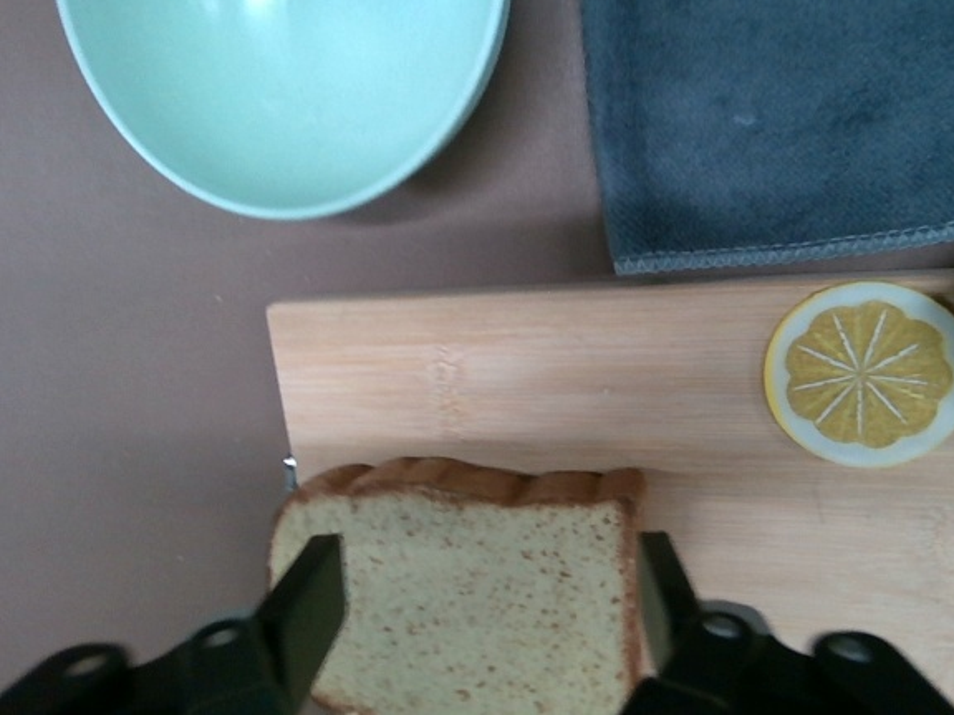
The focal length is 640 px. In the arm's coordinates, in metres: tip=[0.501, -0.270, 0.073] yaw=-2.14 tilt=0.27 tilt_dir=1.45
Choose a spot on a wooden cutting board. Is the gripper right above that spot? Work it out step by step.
Wooden cutting board: pixel (547, 376)
Spot straight below the gripper: (546, 447)
Gap right in the picture ≈ 0.000 m
Gap up in the picture ≈ 0.026 m
Picture right, in the arm's axes = (cos(yaw), sin(yaw)) = (cos(-2.14), sin(-2.14)) = (-0.539, -0.842)
Picture up, in the arm's axes = (-sin(yaw), cos(yaw)) = (0.842, -0.539)
Move = gap right × picture right + gap up × picture up = 0.000 × (-0.539, -0.842) + 0.026 × (0.842, -0.539) = (0.022, -0.014) m
New position = tip + move = (0.501, -0.270) + (0.022, -0.014) = (0.523, -0.284) m
Distance to move = √(0.022² + (-0.014)²) = 0.026 m
Lined up (within 0.02 m)? 0.026 ≥ 0.02, so no
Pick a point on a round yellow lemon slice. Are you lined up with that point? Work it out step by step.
Round yellow lemon slice: pixel (870, 373)
Spot straight below the gripper: (546, 447)
Gap right in the picture ≈ 0.100 m
Gap up in the picture ≈ 0.034 m
Picture right, in the arm's axes = (cos(yaw), sin(yaw)) = (cos(-2.14), sin(-2.14)) = (-0.539, -0.842)
Picture up, in the arm's axes = (-sin(yaw), cos(yaw)) = (0.842, -0.539)
Move = gap right × picture right + gap up × picture up = 0.100 × (-0.539, -0.842) + 0.034 × (0.842, -0.539) = (-0.025, -0.103) m
New position = tip + move = (0.501, -0.270) + (-0.025, -0.103) = (0.476, -0.373) m
Distance to move = √((-0.025)² + (-0.103)²) = 0.106 m
Lined up (within 0.02 m)? 0.106 ≥ 0.02, so no
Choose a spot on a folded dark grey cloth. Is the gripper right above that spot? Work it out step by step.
Folded dark grey cloth: pixel (814, 85)
Spot straight below the gripper: (546, 447)
Gap right in the picture ≈ 0.080 m
Gap up in the picture ≈ 0.119 m
Picture right, in the arm's axes = (cos(yaw), sin(yaw)) = (cos(-2.14), sin(-2.14)) = (-0.539, -0.842)
Picture up, in the arm's axes = (-sin(yaw), cos(yaw)) = (0.842, -0.539)
Move = gap right × picture right + gap up × picture up = 0.080 × (-0.539, -0.842) + 0.119 × (0.842, -0.539) = (0.057, -0.132) m
New position = tip + move = (0.501, -0.270) + (0.057, -0.132) = (0.558, -0.402) m
Distance to move = √(0.057² + (-0.132)²) = 0.144 m
Lined up (within 0.02 m)? 0.144 ≥ 0.02, so no
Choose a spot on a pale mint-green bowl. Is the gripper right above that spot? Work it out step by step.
Pale mint-green bowl: pixel (274, 53)
Spot straight below the gripper: (546, 447)
Gap right in the picture ≈ -0.092 m
Gap up in the picture ≈ 0.134 m
Picture right, in the arm's axes = (cos(yaw), sin(yaw)) = (cos(-2.14), sin(-2.14)) = (-0.539, -0.842)
Picture up, in the arm's axes = (-sin(yaw), cos(yaw)) = (0.842, -0.539)
Move = gap right × picture right + gap up × picture up = -0.092 × (-0.539, -0.842) + 0.134 × (0.842, -0.539) = (0.162, 0.005) m
New position = tip + move = (0.501, -0.270) + (0.162, 0.005) = (0.663, -0.265) m
Distance to move = √(0.162² + 0.005²) = 0.162 m
Lined up (within 0.02 m)? 0.162 ≥ 0.02, so no
